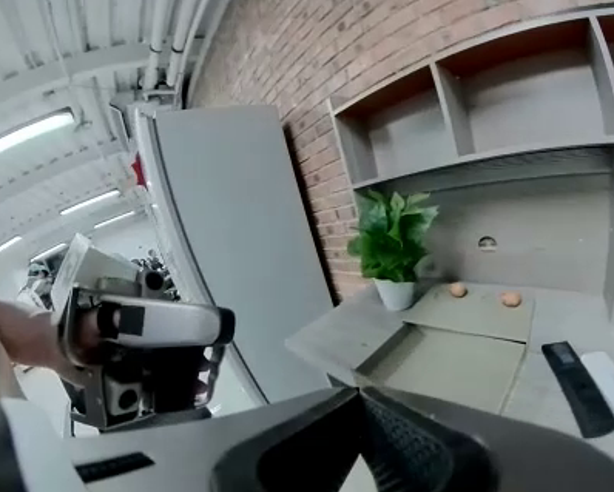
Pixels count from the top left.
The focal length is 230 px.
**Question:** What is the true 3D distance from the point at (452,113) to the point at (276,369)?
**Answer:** About 1.076 meters

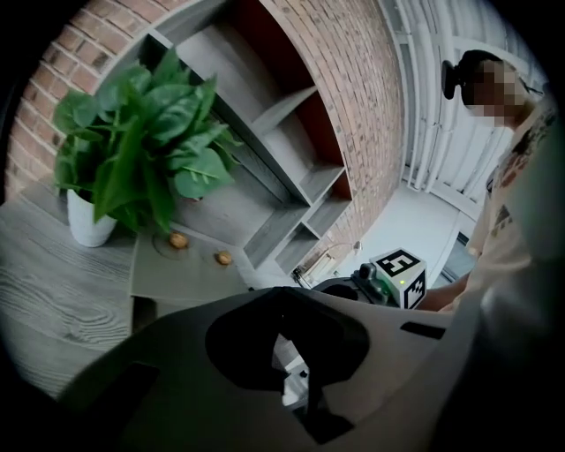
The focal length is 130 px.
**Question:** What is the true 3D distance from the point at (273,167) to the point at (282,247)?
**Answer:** About 0.496 meters

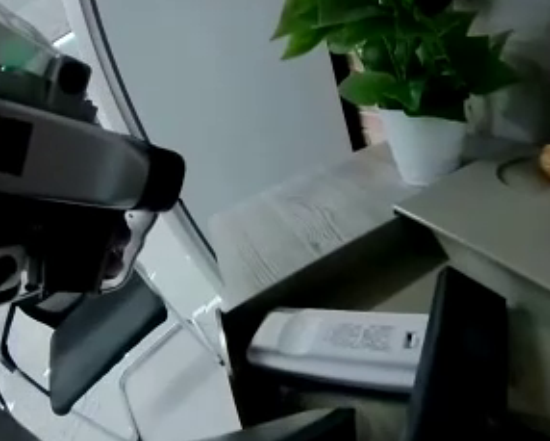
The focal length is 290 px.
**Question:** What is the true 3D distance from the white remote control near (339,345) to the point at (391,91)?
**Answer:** About 0.214 meters

